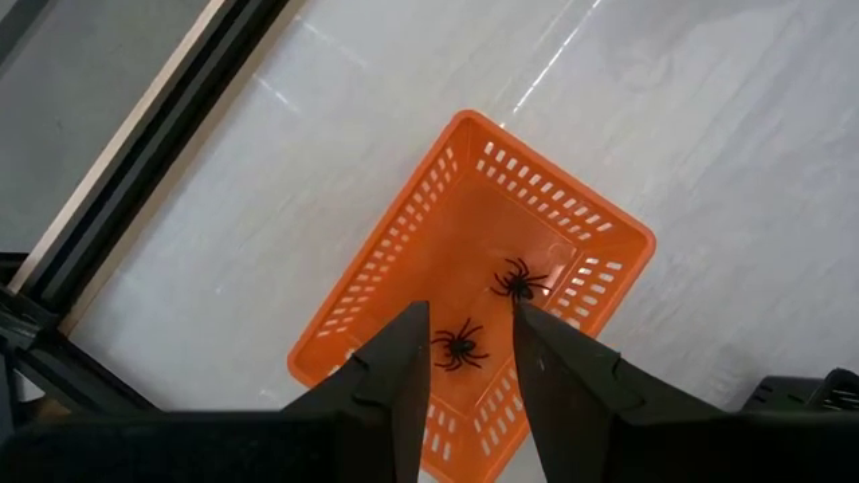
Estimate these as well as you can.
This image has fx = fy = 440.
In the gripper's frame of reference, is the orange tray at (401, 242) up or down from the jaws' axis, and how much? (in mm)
Down 26 mm.
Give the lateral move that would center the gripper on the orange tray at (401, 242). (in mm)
Left 28 mm.
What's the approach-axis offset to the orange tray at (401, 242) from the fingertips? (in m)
Around 0.132 m.
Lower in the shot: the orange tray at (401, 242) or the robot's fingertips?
The robot's fingertips.
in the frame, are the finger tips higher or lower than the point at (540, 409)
Higher.
